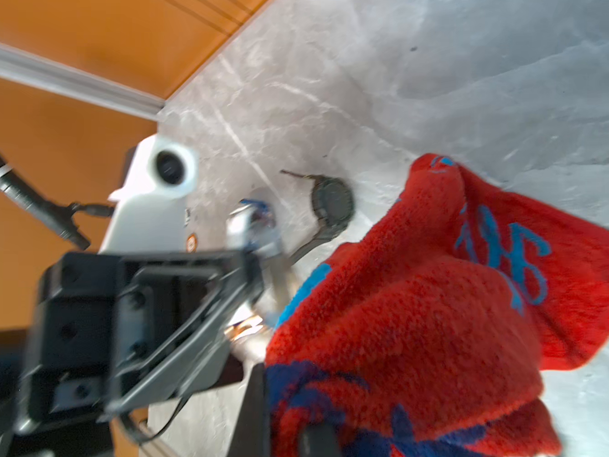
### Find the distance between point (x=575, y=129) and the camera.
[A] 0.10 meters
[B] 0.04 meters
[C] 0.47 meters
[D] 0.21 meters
D

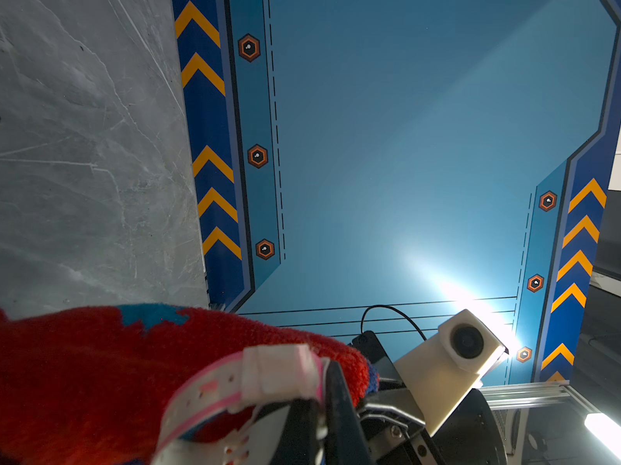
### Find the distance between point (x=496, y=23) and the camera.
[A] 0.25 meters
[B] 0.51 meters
B

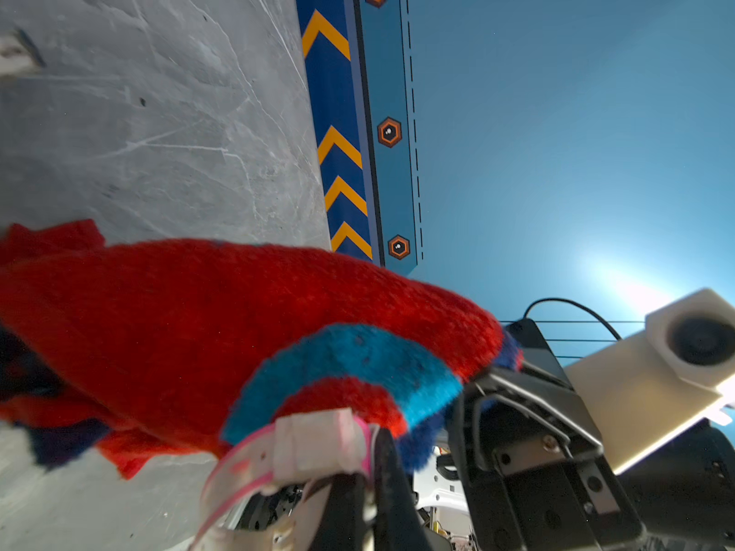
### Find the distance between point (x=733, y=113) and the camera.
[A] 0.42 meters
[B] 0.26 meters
A

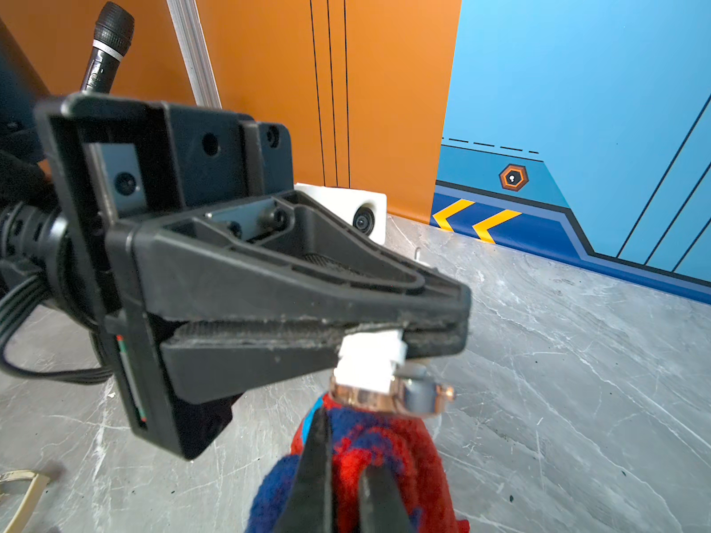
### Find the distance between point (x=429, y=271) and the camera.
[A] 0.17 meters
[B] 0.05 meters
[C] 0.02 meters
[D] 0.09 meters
D

